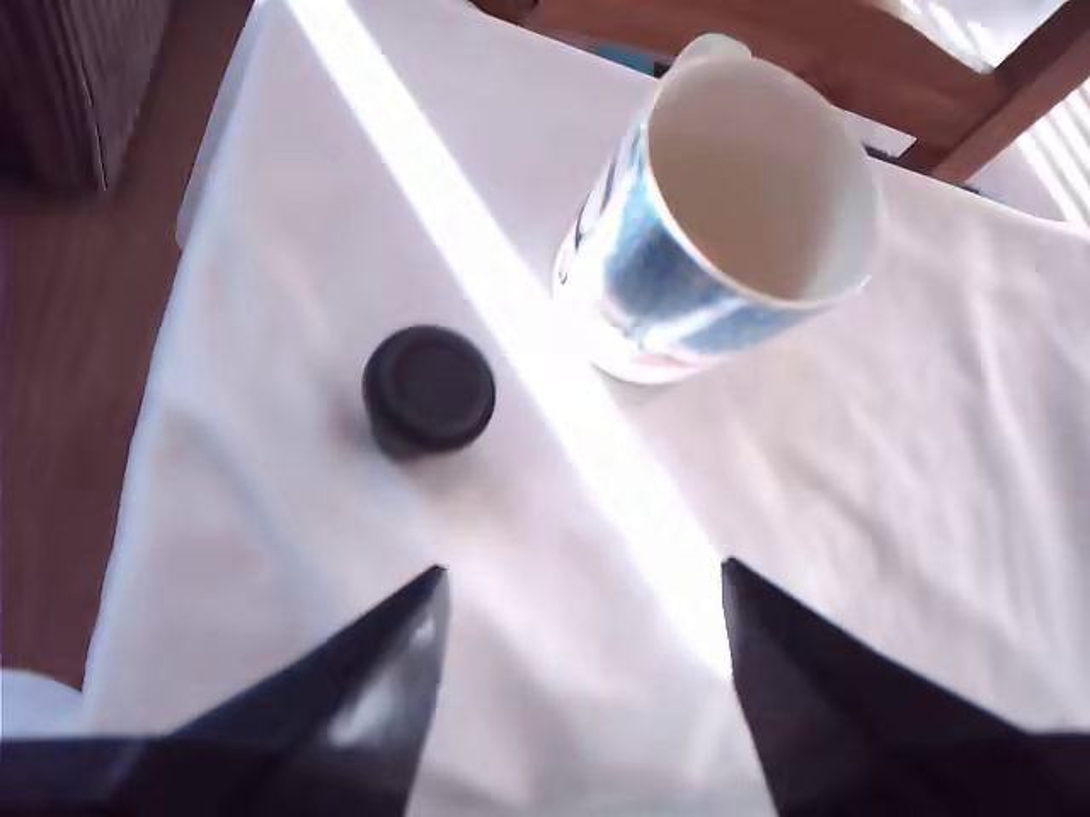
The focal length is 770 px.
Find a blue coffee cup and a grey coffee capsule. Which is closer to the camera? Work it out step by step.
Blue coffee cup: at (726, 228), depth ~ 27.2 cm
Grey coffee capsule: at (428, 390), depth ~ 21.4 cm
Compare the depths: 21.4 < 27.2
Closer to the camera: grey coffee capsule
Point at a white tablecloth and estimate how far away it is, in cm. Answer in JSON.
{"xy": [888, 479], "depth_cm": 30.7}
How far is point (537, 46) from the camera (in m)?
0.313
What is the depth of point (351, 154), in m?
0.269
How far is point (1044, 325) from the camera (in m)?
0.355
